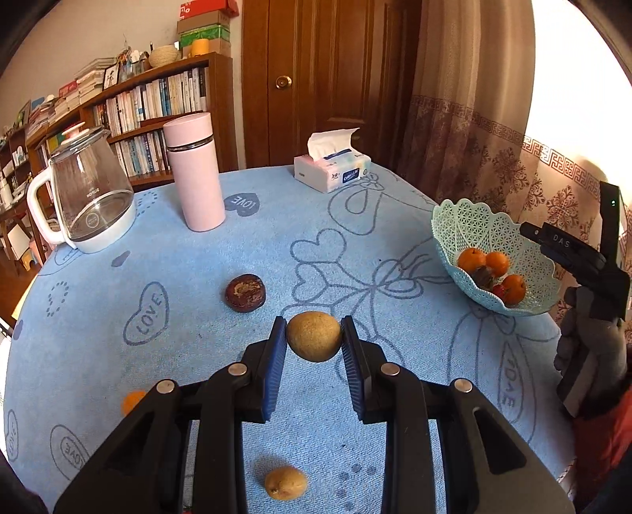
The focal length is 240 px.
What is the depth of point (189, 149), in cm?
24.4
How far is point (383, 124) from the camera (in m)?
1.044
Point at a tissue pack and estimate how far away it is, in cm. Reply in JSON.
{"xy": [332, 164], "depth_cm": 39.7}
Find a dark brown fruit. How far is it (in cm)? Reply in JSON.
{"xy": [245, 293], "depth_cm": 22.2}
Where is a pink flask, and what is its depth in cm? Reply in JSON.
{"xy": [196, 170], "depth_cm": 26.6}
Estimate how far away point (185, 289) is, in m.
0.242
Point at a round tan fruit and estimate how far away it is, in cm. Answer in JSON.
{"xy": [314, 341], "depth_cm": 10.4}
